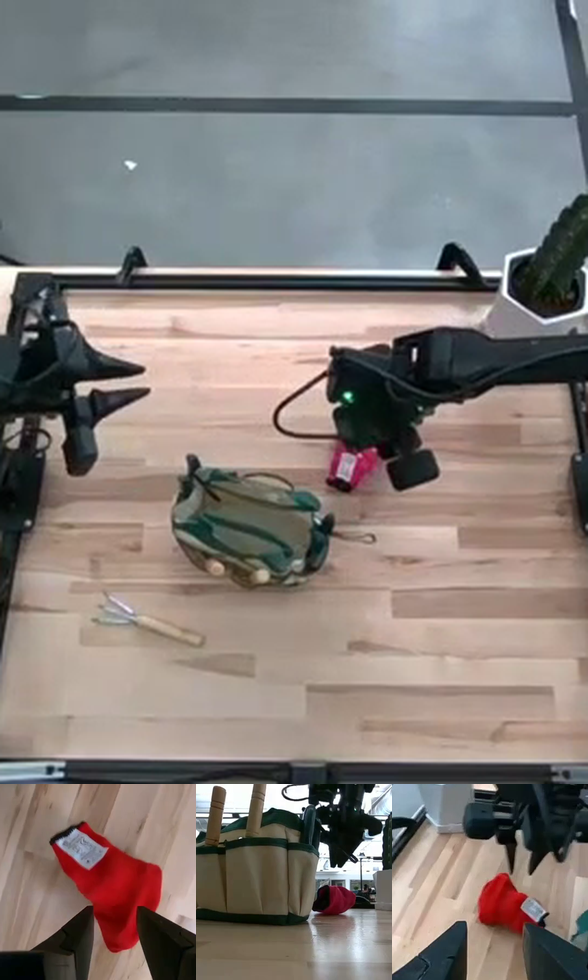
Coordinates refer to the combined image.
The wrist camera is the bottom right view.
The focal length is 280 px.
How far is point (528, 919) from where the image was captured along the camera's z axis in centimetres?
45.9

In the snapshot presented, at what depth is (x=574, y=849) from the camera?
2.179 feet

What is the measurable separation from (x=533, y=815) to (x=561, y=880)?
0.937 ft

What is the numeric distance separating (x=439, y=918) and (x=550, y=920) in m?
0.211

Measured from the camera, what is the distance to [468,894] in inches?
22.32

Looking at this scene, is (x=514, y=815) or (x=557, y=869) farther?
(x=557, y=869)

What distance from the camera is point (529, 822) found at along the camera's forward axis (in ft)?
1.118

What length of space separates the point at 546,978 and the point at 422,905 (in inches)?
19.32

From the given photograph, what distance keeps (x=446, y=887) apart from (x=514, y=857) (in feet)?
0.687

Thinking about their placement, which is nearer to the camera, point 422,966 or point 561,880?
point 422,966

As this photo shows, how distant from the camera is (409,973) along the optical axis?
0.209 feet

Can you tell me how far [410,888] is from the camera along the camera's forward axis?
22.76 inches

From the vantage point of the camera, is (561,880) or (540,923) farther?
(561,880)

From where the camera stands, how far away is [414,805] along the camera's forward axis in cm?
241.0

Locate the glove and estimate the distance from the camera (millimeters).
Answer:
(506,902), 479 millimeters

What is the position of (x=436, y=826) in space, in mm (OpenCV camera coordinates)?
(-138, -141, 704)

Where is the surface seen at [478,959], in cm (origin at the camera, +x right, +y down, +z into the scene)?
(-1.9, 13.3, 46.4)

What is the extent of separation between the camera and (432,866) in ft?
2.059
